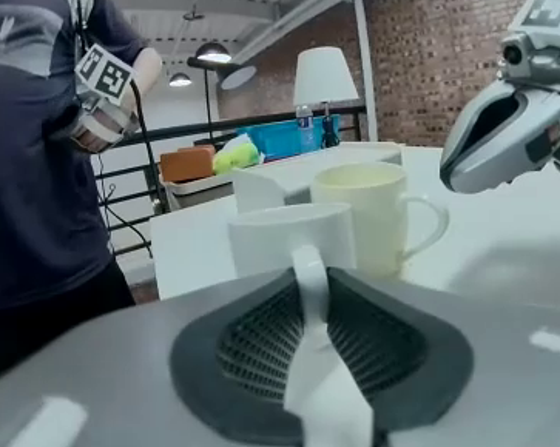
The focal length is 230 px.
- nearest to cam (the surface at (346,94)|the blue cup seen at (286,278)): Blue cup not visible
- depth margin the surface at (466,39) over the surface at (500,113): 103.3 cm
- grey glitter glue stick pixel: Grey glitter glue stick not found
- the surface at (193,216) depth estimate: 41.9 cm
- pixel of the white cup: (287,231)
